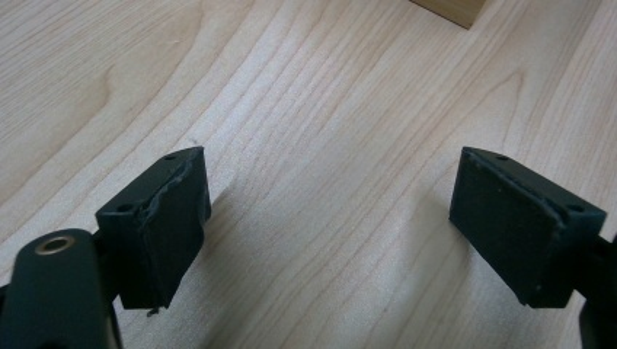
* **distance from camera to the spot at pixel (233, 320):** 9 centimeters
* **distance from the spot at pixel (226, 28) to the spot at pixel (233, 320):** 11 centimeters
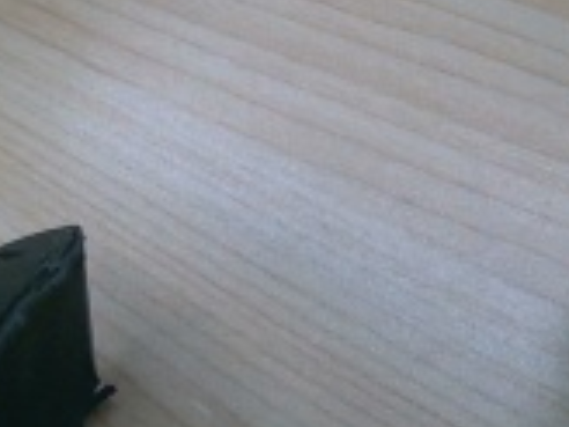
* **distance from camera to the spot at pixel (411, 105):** 13 centimeters
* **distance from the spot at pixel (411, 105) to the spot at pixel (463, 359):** 4 centimeters
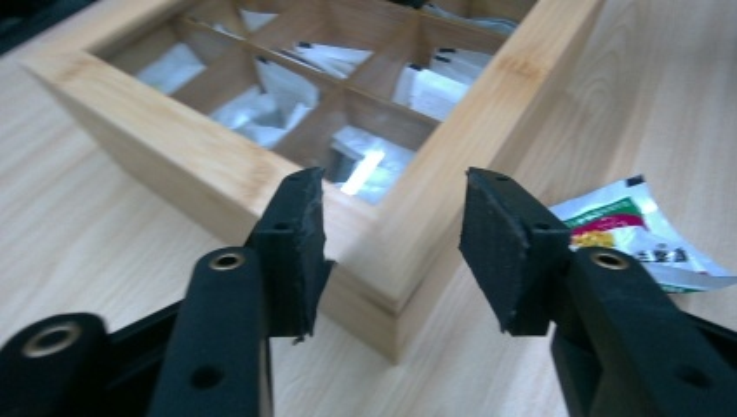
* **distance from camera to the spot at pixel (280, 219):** 8 centimeters
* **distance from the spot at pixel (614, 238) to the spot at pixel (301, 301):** 18 centimeters
